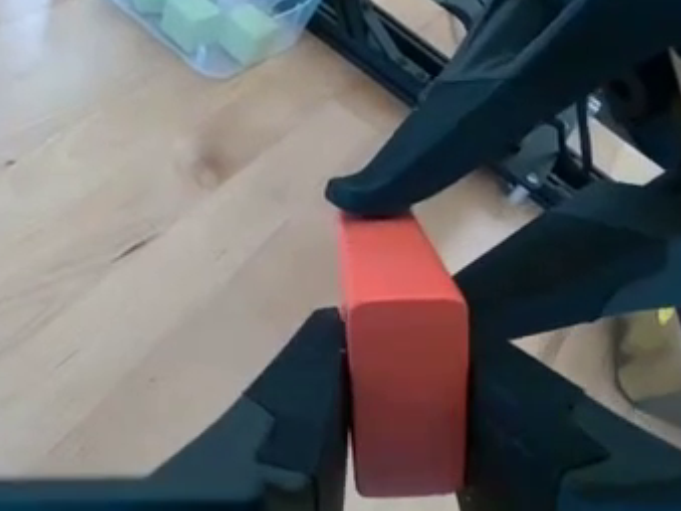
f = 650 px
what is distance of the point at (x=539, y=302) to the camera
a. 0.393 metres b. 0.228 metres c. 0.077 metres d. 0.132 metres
d. 0.132 metres

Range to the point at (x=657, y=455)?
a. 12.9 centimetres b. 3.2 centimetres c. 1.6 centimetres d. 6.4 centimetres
d. 6.4 centimetres

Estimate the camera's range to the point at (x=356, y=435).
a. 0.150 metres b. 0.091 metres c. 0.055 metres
b. 0.091 metres

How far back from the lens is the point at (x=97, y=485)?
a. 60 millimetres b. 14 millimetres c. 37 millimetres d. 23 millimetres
c. 37 millimetres

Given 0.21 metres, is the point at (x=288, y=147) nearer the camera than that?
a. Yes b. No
b. No

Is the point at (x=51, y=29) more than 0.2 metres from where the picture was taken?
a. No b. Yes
b. Yes

